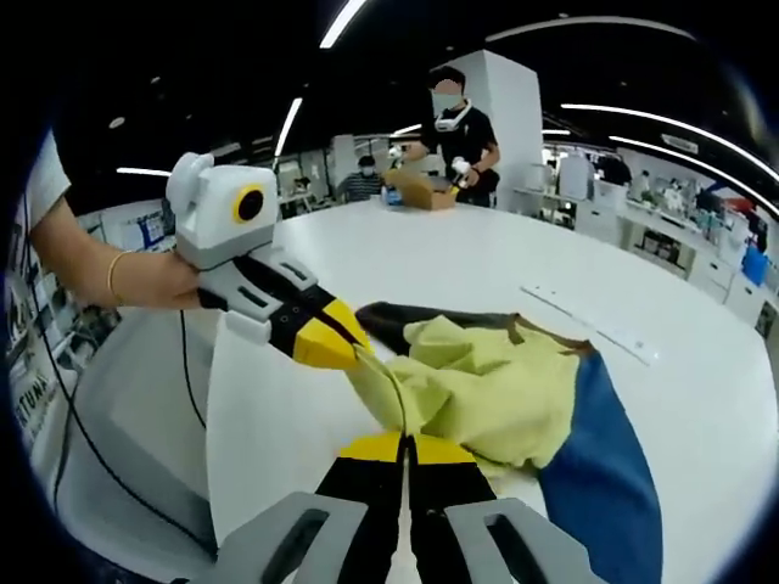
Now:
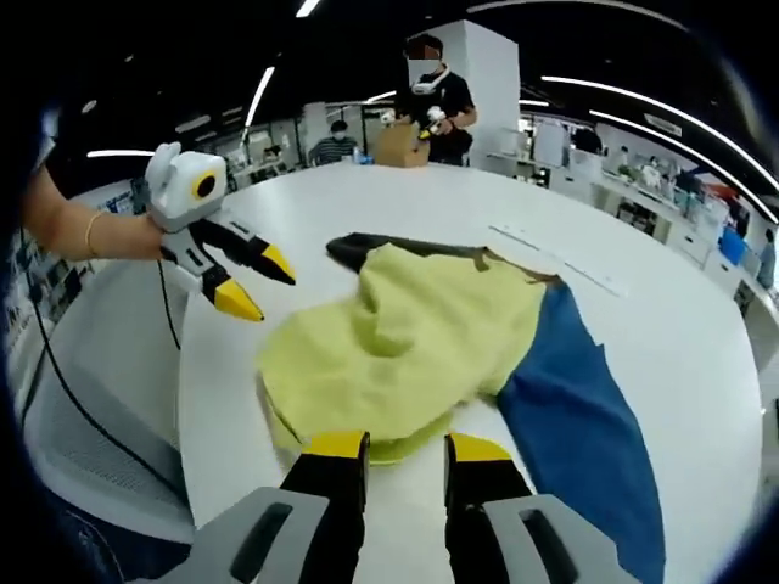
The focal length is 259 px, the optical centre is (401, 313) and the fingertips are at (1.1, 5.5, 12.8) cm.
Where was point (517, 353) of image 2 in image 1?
[558, 432]
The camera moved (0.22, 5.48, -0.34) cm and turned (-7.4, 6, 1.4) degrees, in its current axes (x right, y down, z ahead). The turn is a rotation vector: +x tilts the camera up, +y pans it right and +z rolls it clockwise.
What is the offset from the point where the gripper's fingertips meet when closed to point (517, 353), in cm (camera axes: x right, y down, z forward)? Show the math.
Match in image 1: (558, 432)
Lens distortion: too large to triangulate
Estimated depth ≈ 21.9 cm
Right of the camera ≈ 10.7 cm
Down from the camera ≈ 3.7 cm
Offset = (right, down, depth) − fingertips = (10.7, 3.7, 21.9) − (1.1, 5.5, 12.8) = (9.6, -1.8, 9.1) cm
Between the fingers? no
